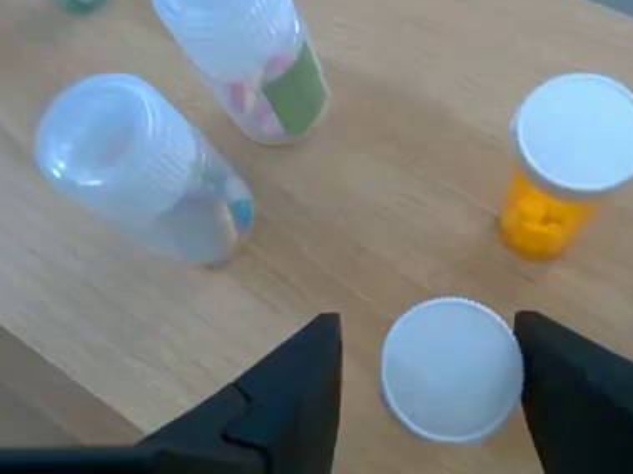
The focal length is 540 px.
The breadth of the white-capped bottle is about 25 mm.
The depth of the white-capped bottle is 95 mm.
